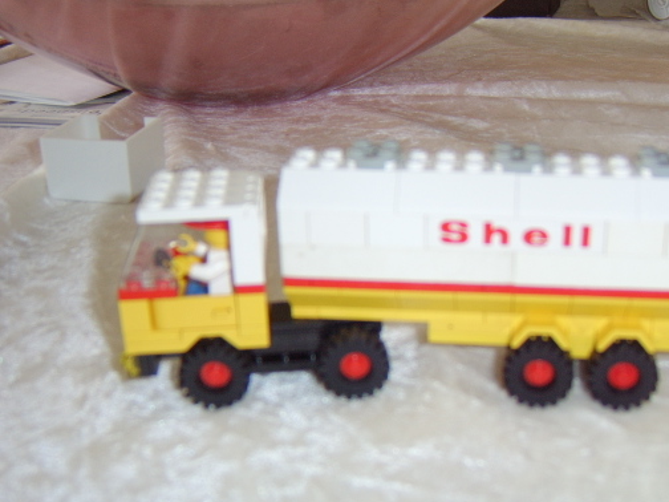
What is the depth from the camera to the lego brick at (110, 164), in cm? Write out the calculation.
Edges: (41, 158), (165, 158)
Physical size across the view ≈ 6.9 cm
Apparent size = 165 − 41 = 124 px
Focal length ≈ 760 px
Depth = focal length × physical size ÷ apparent size = 760 × 6.9 ÷ 124 = 42.3 cm
